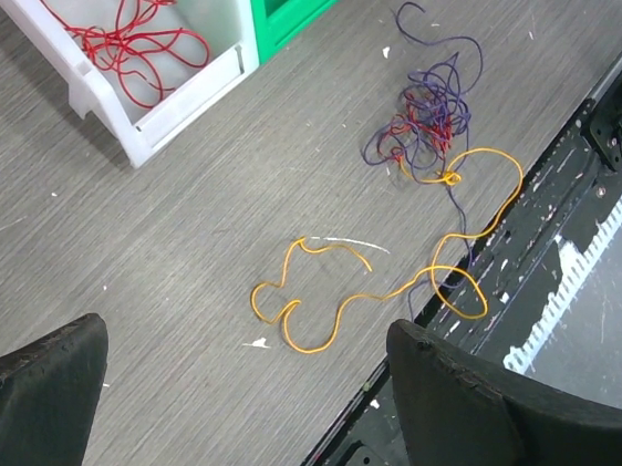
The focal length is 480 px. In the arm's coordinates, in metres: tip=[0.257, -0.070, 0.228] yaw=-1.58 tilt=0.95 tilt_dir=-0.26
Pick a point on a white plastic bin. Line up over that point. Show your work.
White plastic bin: pixel (144, 130)
Where the gripper would land: (151, 301)
Error right in the image ≈ -0.012 m
Error up in the image ≈ 0.113 m
Image right, in the arm's axes = (cos(yaw), sin(yaw)) = (cos(-1.58), sin(-1.58)) = (-0.009, -1.000)
Image up, in the arm's axes = (-sin(yaw), cos(yaw)) = (1.000, -0.009)
Move = error right * image right + error up * image up = -0.012 * (-0.009, -1.000) + 0.113 * (1.000, -0.009) = (0.113, 0.011) m
Goal = tip + move = (0.257, -0.070) + (0.113, 0.011) = (0.370, -0.059) m
Distance to move = sqrt(0.113^2 + 0.011^2) = 0.114 m
Lined up before moving (within 0.02 m)? 0.114 >= 0.02, so no
